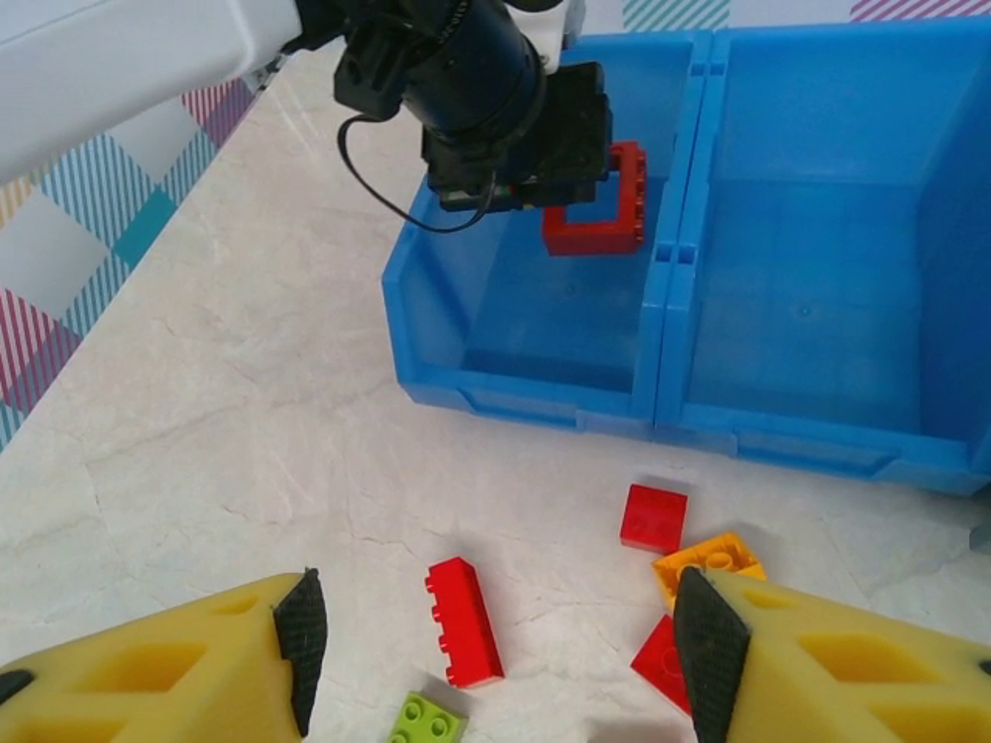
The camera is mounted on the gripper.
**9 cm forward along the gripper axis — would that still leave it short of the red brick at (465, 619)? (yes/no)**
Yes

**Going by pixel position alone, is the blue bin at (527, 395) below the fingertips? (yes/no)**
No

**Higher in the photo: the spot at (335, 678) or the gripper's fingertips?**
The gripper's fingertips

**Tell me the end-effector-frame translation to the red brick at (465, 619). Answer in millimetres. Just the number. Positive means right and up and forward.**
(-14, -184, 161)

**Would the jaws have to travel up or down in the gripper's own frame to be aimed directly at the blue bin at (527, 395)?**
down

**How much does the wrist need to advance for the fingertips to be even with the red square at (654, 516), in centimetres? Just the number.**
19.7

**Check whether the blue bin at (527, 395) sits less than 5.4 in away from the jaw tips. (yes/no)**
No

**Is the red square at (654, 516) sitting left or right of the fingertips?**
right

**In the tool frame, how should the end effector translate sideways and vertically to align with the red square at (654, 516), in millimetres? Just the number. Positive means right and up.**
(88, -145)

